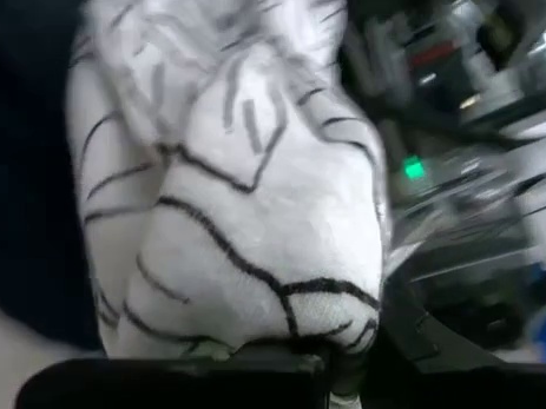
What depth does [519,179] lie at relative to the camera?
0.36 metres

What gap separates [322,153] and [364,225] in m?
0.02

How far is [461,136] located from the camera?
0.40 meters

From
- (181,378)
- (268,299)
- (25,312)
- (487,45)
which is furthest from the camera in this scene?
(487,45)

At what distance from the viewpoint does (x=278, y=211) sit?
0.07m

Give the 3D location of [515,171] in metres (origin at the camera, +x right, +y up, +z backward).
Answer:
(0.237, 0.032, -0.357)

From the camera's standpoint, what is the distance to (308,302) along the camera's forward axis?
6.8 cm

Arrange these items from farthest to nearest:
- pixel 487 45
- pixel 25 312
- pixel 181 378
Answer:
1. pixel 487 45
2. pixel 25 312
3. pixel 181 378

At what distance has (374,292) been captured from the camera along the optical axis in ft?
0.25

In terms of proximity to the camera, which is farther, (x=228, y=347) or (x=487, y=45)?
(x=487, y=45)

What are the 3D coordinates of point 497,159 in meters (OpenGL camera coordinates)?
(0.227, 0.045, -0.372)

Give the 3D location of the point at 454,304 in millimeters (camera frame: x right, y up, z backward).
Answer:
(297, -164, -602)

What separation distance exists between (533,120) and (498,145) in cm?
260.0

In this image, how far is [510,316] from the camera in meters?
0.56

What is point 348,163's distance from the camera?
7.5cm

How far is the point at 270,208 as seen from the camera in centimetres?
6.9

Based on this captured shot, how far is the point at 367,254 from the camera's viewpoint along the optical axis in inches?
2.99

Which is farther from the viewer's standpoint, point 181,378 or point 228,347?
point 228,347

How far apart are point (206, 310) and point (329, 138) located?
0.130 ft

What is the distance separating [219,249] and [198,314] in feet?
0.04

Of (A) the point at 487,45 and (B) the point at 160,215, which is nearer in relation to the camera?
(B) the point at 160,215

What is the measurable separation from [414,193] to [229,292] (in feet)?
1.24

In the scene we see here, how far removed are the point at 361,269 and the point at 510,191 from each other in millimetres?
364
